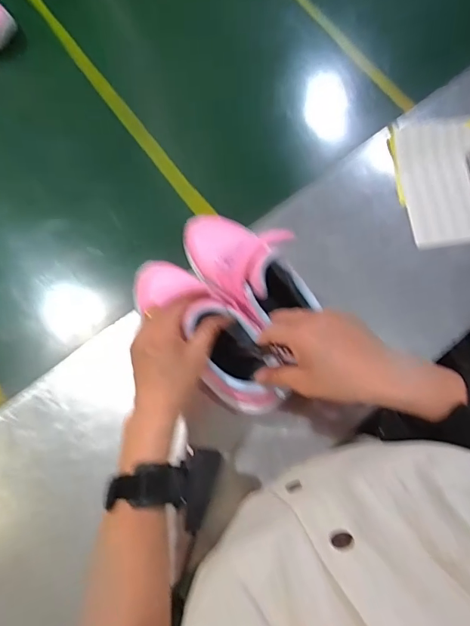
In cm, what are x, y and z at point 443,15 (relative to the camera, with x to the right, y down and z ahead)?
(34.3, -48.4, 72.2)

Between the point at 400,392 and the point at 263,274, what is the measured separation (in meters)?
0.170

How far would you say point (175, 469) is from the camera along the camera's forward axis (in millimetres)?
381

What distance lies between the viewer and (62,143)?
60.7 cm

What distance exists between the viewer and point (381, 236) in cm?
55.0

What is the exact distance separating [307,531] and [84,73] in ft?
2.191

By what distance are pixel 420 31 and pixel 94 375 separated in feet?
2.551

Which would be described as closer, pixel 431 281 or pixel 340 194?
pixel 431 281

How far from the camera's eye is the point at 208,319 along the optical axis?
0.412m

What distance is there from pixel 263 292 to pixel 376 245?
0.202 metres

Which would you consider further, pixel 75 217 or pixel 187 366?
pixel 75 217

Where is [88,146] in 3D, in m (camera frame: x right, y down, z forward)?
(-0.195, -0.222, 0.608)

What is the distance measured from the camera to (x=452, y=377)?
33.6 centimetres

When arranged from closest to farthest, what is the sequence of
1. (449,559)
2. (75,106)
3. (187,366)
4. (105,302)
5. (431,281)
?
(449,559) → (187,366) → (431,281) → (105,302) → (75,106)

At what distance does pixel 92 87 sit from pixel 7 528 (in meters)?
0.580

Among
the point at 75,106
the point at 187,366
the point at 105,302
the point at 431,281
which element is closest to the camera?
the point at 187,366

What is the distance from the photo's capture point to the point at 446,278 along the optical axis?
50.8 cm

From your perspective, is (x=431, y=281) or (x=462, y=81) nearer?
(x=431, y=281)

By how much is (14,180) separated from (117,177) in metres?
0.130

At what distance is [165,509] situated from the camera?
1.239ft

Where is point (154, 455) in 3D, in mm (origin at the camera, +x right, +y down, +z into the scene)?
(-68, 124, 374)

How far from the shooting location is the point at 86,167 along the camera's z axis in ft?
1.975

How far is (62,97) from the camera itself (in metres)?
0.634
